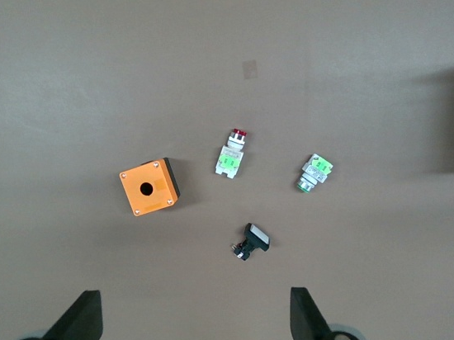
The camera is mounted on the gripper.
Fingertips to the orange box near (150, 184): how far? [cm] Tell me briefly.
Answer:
Around 37.8 cm to the orange box near (150, 184).
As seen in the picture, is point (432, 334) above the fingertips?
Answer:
No.
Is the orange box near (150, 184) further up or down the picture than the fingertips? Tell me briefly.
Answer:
The orange box near (150, 184) is further up in the picture.
